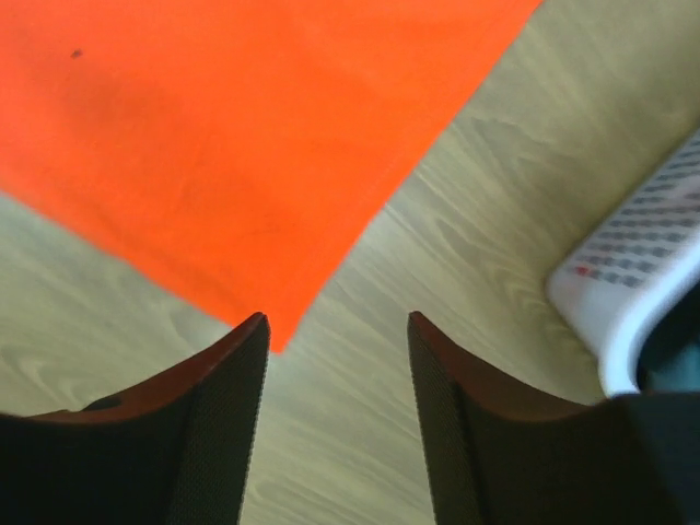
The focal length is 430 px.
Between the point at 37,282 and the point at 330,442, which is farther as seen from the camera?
the point at 330,442

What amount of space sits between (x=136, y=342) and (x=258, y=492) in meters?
0.13

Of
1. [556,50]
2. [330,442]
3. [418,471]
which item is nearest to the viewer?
[556,50]

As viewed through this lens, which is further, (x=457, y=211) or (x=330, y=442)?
(x=330, y=442)

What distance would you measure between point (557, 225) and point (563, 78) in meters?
0.09

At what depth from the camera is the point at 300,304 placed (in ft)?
0.86

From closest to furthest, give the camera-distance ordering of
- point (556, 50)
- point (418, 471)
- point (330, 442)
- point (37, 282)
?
point (37, 282), point (556, 50), point (330, 442), point (418, 471)

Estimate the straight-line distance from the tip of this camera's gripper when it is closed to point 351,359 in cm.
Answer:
13.7

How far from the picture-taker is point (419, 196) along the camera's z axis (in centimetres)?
26.1

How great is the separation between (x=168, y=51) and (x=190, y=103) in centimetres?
2.5

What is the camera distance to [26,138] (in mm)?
204

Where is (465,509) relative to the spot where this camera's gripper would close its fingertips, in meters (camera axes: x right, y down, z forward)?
(0.026, 0.026, -0.069)

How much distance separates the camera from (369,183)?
0.25m

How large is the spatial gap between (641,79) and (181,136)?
28.6 cm

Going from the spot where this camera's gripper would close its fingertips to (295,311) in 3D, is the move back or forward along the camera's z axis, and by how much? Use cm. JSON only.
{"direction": "forward", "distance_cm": 11.2}

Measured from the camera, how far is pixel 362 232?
258 millimetres

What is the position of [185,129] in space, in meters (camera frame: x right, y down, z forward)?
(-0.085, -0.070, 0.220)

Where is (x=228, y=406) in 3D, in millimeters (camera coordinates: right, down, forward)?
(-30, 33, 103)

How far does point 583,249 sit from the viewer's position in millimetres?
280

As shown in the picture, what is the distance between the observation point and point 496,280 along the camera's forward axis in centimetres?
29.1

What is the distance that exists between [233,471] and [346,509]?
0.796 feet

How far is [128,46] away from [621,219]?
0.971 feet

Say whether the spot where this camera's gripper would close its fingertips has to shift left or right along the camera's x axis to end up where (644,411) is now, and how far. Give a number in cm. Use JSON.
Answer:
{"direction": "right", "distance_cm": 2.9}

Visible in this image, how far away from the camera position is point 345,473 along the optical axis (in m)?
0.30

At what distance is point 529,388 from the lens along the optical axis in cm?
8.3

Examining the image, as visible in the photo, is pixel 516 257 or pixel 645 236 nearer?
pixel 645 236

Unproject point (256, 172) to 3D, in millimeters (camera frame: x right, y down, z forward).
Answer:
(-52, -51, 234)
